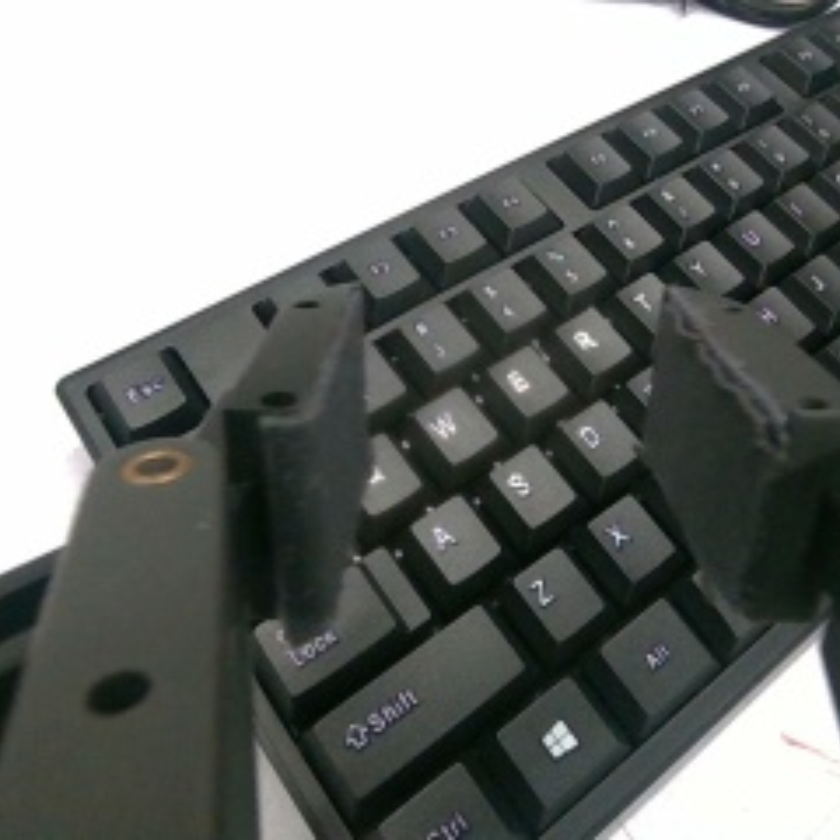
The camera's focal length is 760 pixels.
<question>Please work out how wide the Shift key located at 404,722 is. No need to be exact. Reply in plain English.</question>
<answer>The Shift key located at 404,722: about 17 millimeters.</answer>
<question>What's the real length of the Shift key located at 404,722, longest dimension? No need to be exact. Reply in plain English.</question>
<answer>It measures roughly 38 millimeters.</answer>
<question>What's the distance to the Shift key located at 404,722 from the camera position? No need to be exact. Reply in plain English.</question>
<answer>It's about 127 millimeters away.</answer>
